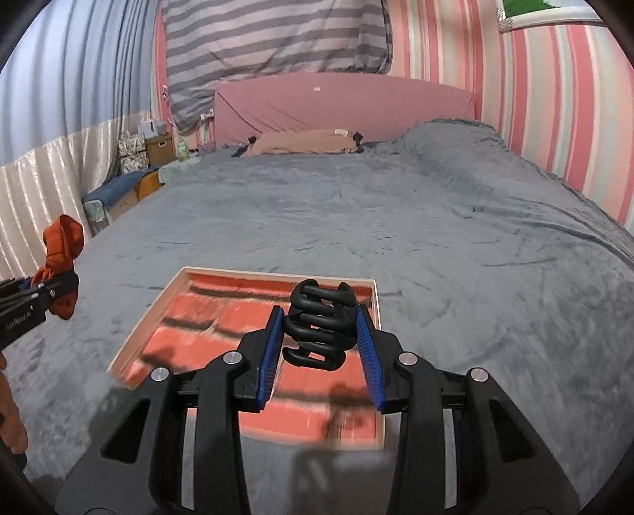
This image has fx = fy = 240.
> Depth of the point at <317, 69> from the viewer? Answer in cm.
I'd estimate 141.4 cm.
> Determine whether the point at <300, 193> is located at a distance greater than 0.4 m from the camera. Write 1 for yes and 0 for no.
1
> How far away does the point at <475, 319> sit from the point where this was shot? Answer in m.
Roughly 0.311 m from the viewpoint.
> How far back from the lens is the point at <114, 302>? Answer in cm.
Depth: 34.5 cm.
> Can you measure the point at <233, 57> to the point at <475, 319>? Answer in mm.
Around 2034 mm.
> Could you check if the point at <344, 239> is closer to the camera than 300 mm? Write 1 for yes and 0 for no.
0
